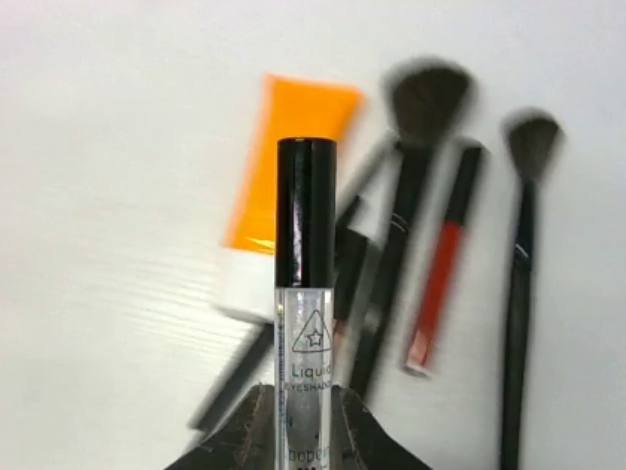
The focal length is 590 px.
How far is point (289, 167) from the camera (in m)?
0.134
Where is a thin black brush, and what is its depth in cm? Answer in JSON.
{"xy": [534, 135], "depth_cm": 25.4}
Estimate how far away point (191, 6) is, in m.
0.307
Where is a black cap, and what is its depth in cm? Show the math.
Pixel: (304, 157)
Edge pixels: (305, 138), (305, 287)
Span in the image = 287 - 138 = 149 px
Physical span ≈ 3.3 cm
Distance = focal length * physical span / span in the image = 590 * 3.3 / 149 = 13.1 cm
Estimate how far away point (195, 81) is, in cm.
29.9
